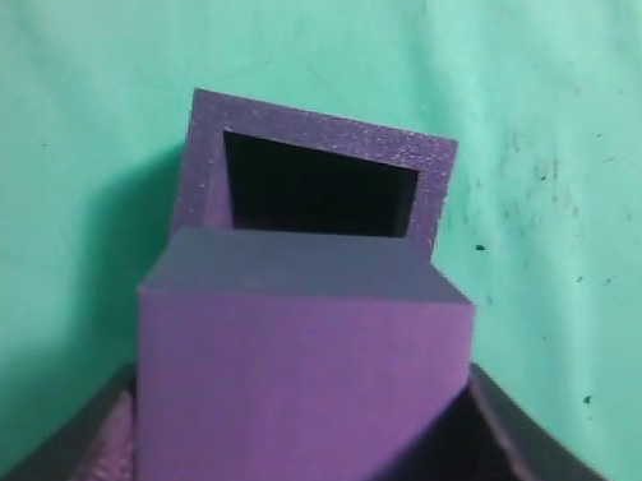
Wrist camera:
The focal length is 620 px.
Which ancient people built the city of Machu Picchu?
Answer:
The Inca
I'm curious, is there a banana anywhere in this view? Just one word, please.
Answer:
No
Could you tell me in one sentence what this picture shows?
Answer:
A gripper holds a purple block in front of a hollow purple square piece with a dark opening, on a speckled green surface.
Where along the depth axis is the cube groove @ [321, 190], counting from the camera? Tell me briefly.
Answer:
That's 25.6 cm.
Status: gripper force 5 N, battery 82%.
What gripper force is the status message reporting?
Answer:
The gripper force is 5 N.
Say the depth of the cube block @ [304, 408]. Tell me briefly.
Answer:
Depth: 10.3 cm.
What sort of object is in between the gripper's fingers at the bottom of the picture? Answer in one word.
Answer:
Block
